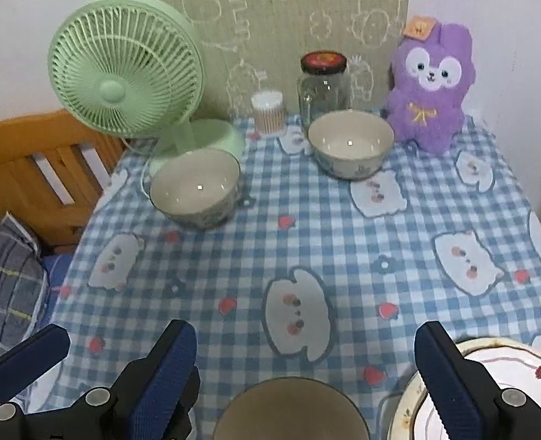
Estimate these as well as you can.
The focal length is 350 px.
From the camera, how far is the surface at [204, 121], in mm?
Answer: 631 millimeters
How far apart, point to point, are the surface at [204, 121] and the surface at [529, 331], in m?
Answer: 0.617 meters
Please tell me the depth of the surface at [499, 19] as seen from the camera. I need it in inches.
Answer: 17.4 inches
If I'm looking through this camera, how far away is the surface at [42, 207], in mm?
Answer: 851 millimeters
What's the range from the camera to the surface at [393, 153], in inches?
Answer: 21.1 inches
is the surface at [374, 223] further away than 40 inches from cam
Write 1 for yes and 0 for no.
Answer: 0
